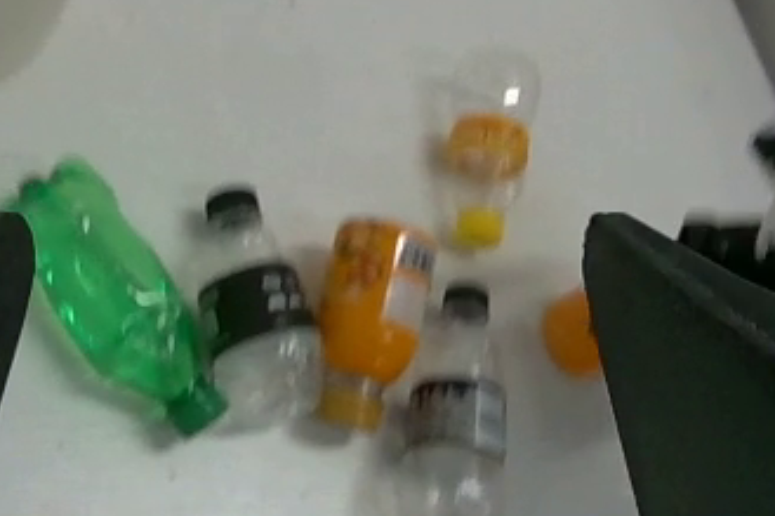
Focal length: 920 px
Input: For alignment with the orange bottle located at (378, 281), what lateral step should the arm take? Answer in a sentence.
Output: To line the gripper up with the orange bottle located at (378, 281), it needs to move 2.7 centimeters to the right.
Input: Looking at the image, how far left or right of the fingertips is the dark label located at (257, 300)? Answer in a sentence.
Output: Relative to the jaws, the side-to-side position of the dark label located at (257, 300) is 3.9 centimeters to the left.
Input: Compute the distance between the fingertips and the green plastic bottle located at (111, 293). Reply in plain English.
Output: Straight-line range from the fingertips to the green plastic bottle located at (111, 293): 35.2 centimeters.
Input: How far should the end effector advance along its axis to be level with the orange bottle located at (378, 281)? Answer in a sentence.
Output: The forward distance from the fingertips along the gripper's axis to the orange bottle located at (378, 281) is 18.4 centimeters.
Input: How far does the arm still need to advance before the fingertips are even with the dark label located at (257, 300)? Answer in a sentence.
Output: The approach depth from the fingertips to the dark label located at (257, 300) is about 16.1 centimeters.
